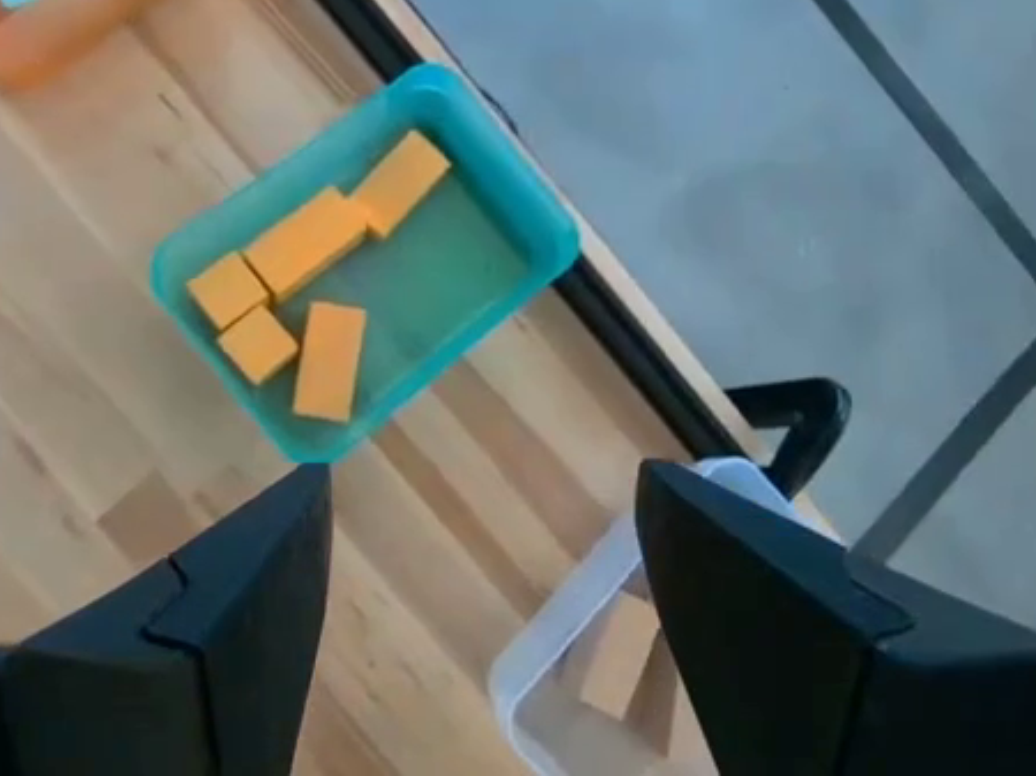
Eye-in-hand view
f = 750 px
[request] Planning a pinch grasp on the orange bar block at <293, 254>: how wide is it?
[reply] 3.3 cm
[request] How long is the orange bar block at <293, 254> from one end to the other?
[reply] 6.4 cm
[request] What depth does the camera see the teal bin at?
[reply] 43.3 cm
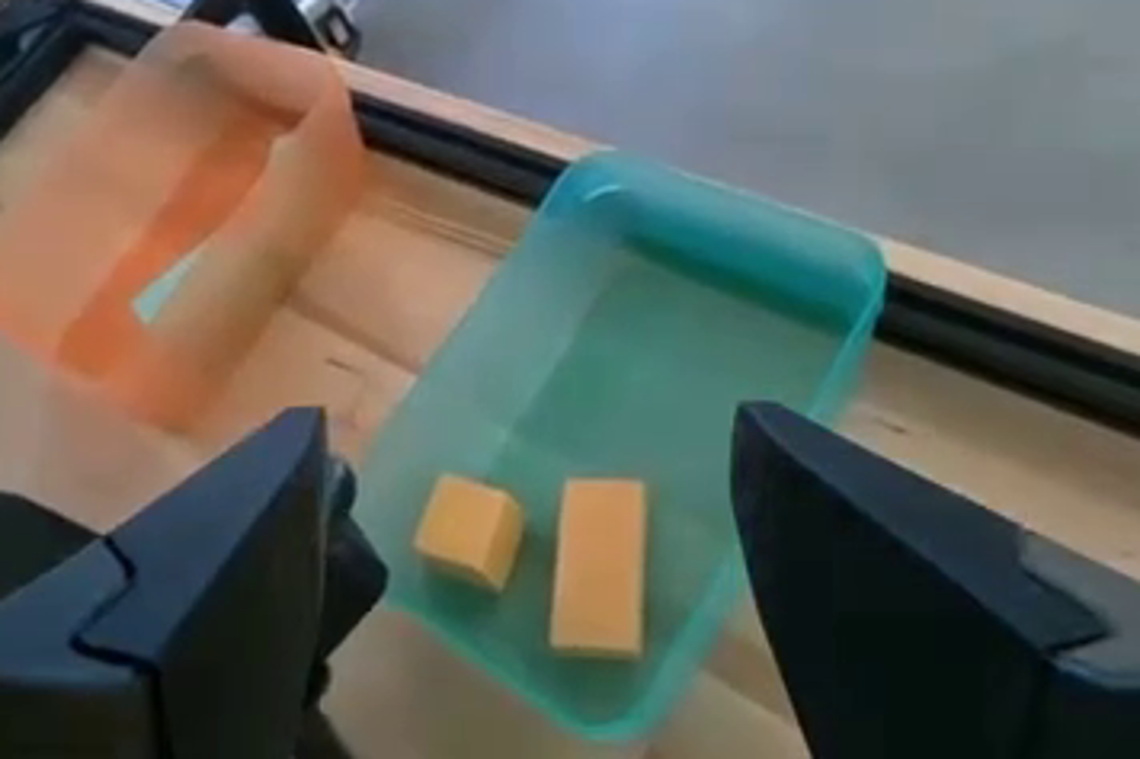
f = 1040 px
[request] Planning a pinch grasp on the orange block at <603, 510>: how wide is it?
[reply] 3.1 cm
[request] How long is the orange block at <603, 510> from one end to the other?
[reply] 6.3 cm
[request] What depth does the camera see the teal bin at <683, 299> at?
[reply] 43.4 cm
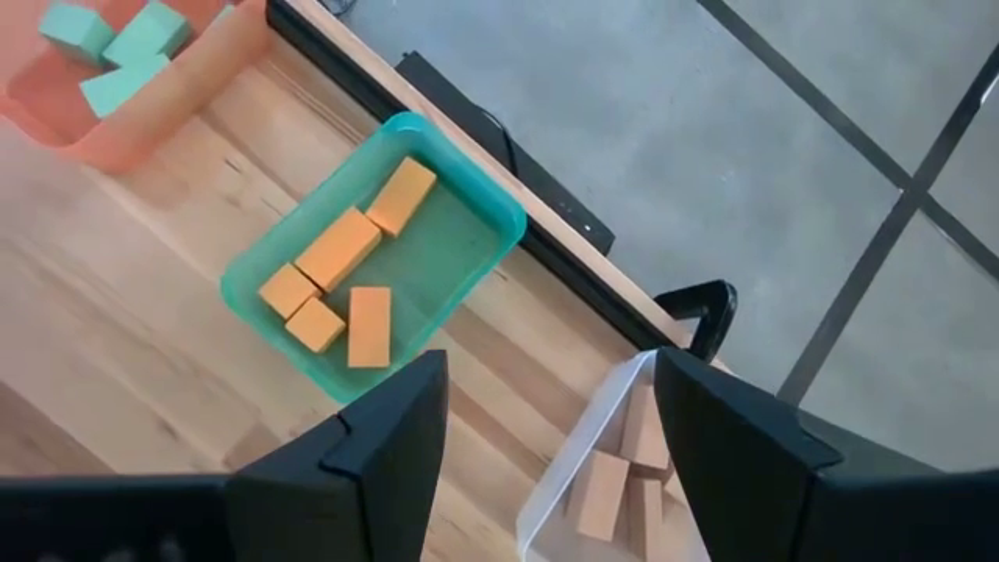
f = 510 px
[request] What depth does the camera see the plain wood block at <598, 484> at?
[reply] 39.1 cm
